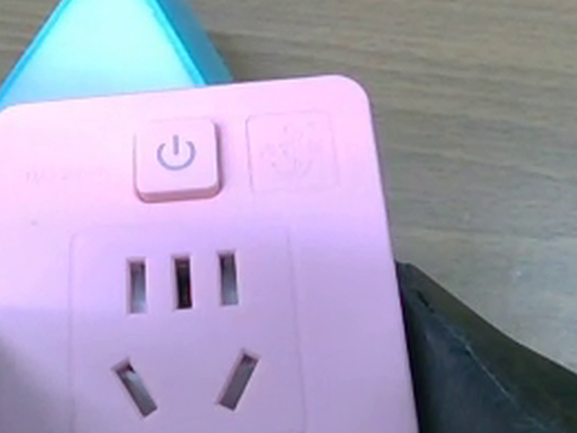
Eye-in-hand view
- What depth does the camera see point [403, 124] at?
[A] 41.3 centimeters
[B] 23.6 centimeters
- [B] 23.6 centimeters
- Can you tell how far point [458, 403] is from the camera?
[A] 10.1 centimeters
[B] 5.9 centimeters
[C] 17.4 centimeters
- [A] 10.1 centimeters
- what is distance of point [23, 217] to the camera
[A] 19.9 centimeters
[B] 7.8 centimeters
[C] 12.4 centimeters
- [C] 12.4 centimeters
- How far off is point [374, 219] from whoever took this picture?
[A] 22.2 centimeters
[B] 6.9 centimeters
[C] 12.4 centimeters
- [C] 12.4 centimeters
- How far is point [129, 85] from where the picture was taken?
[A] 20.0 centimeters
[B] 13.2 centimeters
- [A] 20.0 centimeters
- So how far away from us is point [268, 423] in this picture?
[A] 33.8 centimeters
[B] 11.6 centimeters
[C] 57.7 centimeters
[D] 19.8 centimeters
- [B] 11.6 centimeters
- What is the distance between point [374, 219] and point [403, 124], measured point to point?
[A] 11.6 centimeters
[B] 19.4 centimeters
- [A] 11.6 centimeters
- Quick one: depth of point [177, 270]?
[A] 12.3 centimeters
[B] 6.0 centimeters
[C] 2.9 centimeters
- [A] 12.3 centimeters
